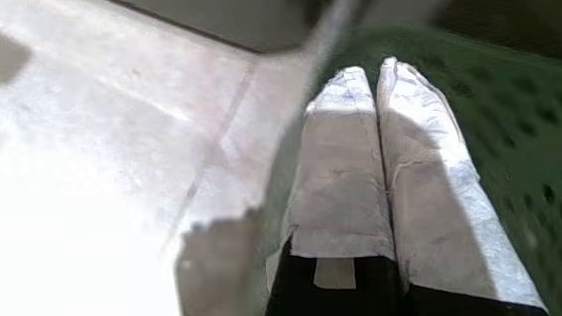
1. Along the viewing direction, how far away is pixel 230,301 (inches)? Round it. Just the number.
26
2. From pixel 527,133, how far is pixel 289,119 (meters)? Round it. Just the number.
0.28
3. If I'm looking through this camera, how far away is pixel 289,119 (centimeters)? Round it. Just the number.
74
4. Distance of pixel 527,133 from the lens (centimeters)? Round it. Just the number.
55
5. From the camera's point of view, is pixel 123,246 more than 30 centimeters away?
yes
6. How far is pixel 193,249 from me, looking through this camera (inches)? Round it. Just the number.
27
